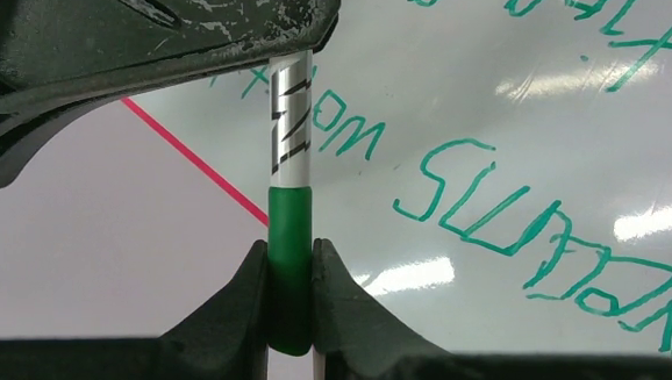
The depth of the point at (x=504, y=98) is 25cm.
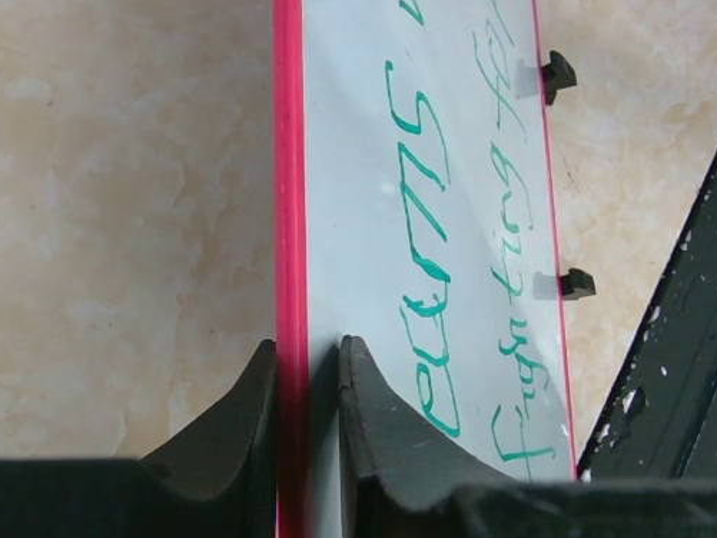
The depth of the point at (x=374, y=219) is 17cm.
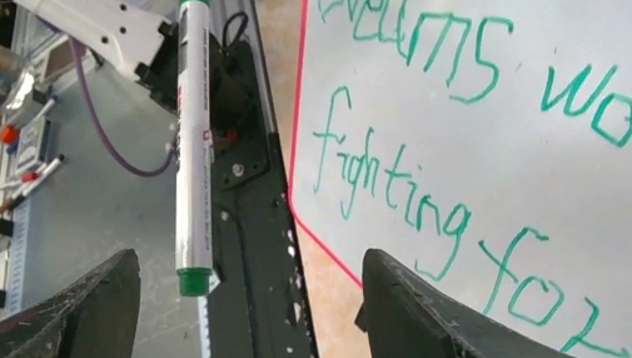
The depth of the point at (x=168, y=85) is 53cm.
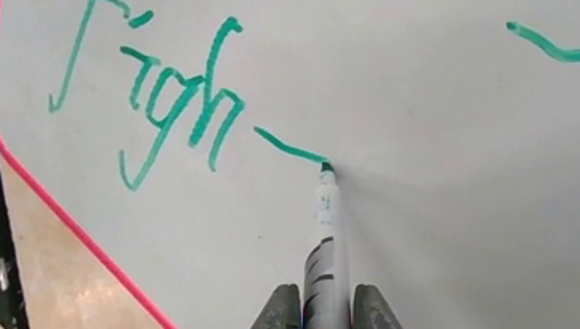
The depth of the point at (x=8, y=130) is 29cm.
